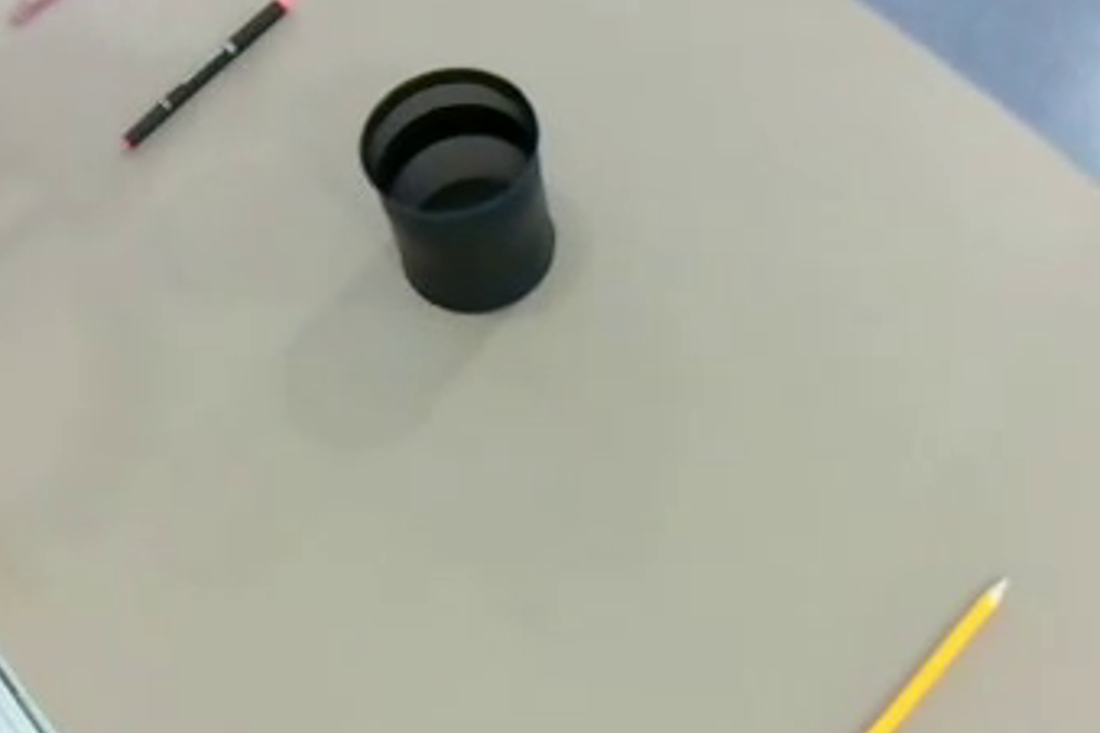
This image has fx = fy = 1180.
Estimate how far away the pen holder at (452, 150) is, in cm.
58.3
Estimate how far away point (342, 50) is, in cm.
66.3
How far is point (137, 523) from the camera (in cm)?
58.4
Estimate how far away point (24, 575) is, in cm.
58.3
